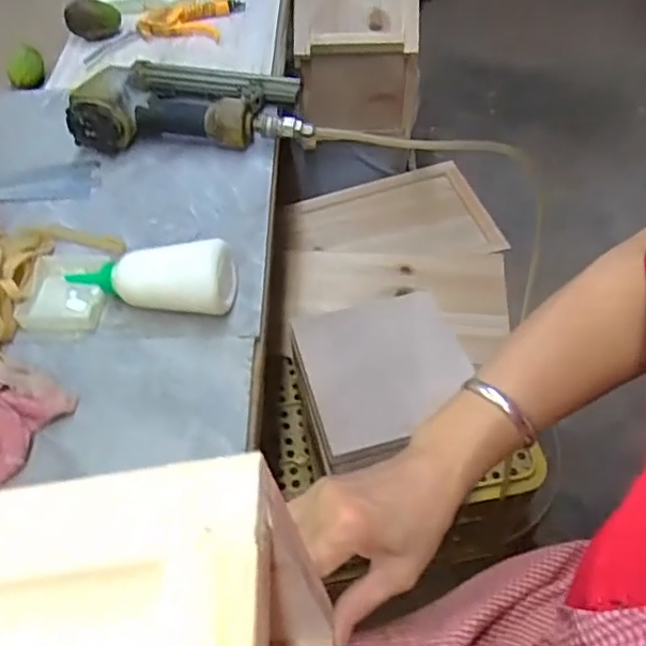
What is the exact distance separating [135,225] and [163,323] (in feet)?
0.463

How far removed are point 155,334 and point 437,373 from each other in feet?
0.974

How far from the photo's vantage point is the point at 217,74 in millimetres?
733

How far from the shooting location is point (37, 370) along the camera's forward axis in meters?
0.514

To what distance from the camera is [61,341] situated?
21.25 inches

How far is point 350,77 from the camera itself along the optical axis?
1.073 metres

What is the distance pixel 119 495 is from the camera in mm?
196

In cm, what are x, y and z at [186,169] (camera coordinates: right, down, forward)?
(-15.0, -16.9, 66.6)

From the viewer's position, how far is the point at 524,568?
17.10 inches

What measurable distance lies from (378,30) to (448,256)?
39.4cm

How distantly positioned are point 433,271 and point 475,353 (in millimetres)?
176

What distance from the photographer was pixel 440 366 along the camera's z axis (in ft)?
2.138

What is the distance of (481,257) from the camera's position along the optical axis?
1053 millimetres

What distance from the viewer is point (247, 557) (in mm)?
178

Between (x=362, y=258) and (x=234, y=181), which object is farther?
(x=362, y=258)

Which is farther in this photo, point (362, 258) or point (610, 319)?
point (362, 258)

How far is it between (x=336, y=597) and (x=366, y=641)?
0.193 ft

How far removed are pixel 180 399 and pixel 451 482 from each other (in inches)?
9.25

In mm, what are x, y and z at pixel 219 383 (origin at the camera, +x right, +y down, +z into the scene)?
(-86, 51, 507)

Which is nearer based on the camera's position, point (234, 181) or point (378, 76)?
point (234, 181)

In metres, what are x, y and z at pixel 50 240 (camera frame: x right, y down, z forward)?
(-0.272, -0.083, 0.606)

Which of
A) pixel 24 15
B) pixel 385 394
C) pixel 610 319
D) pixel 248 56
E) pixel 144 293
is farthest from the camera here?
pixel 24 15

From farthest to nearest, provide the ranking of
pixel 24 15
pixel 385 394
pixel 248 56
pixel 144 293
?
pixel 24 15, pixel 248 56, pixel 385 394, pixel 144 293
